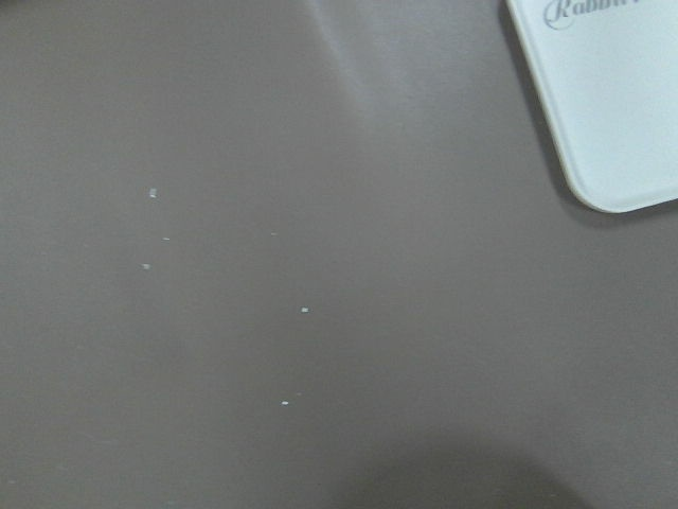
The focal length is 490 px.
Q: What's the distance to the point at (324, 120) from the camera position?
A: 37.2 cm
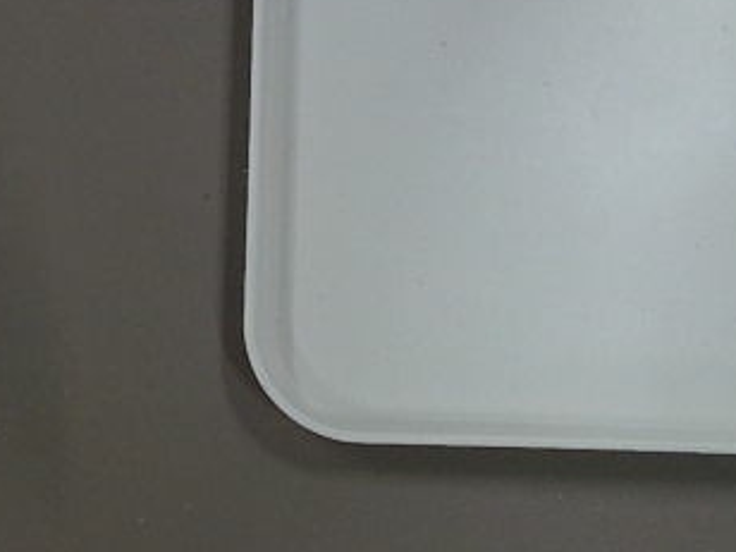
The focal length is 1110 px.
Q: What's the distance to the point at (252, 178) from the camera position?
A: 33.8 cm
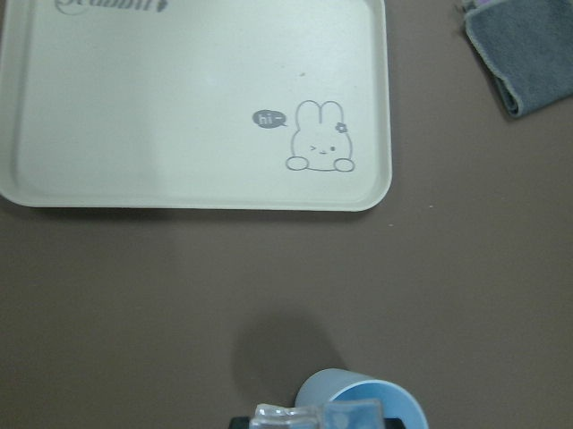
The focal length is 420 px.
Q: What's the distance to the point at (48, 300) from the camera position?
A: 29.5 cm
